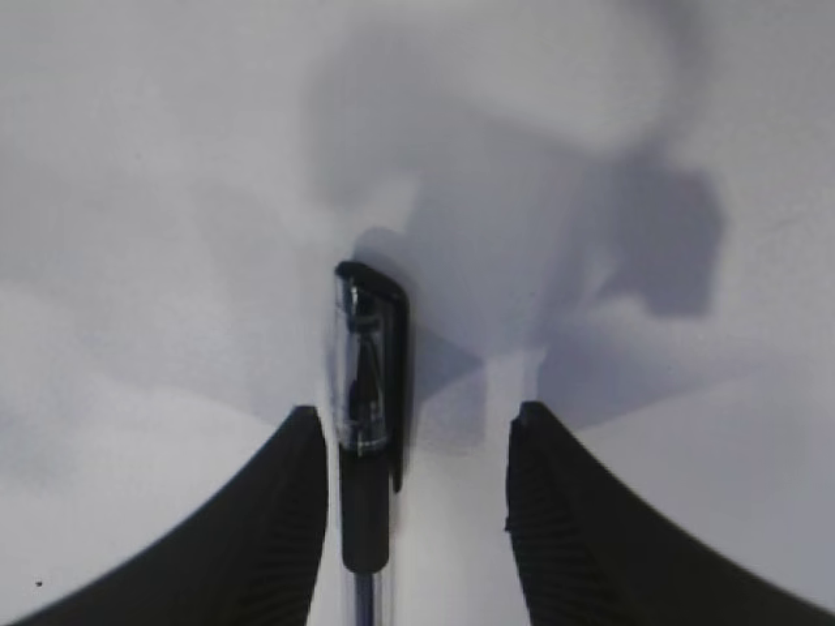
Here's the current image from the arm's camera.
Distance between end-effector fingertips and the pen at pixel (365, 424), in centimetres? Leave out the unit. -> 0.9
